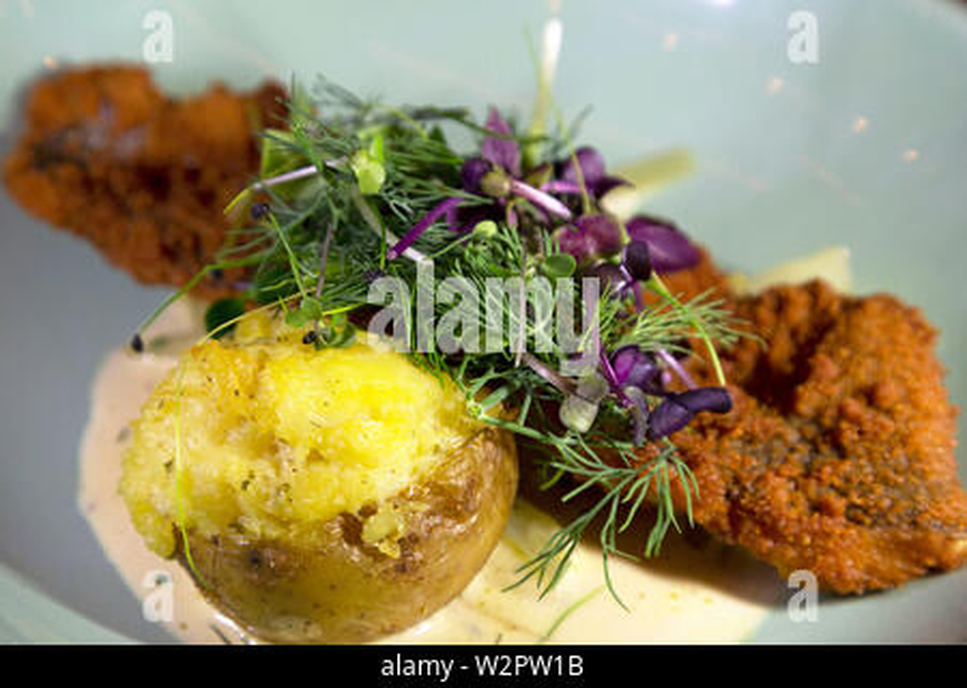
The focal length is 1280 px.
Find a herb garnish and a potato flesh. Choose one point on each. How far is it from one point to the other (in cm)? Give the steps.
Herb garnish: pixel (484, 235), depth ≈ 24.1 cm
Potato flesh: pixel (284, 437), depth ≈ 22.0 cm
Gap across the image ≈ 5.0 cm
Depth gap = 24.1 - 22.0 = 2.1 cm
Distance = √(gap across the image² + depth gap²) = √(5.0² + 2.1²) = 5.4 cm
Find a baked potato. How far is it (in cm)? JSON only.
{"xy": [314, 484], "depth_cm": 21.9}
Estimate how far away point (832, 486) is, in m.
0.244
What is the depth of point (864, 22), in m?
0.331
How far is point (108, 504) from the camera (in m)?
0.270
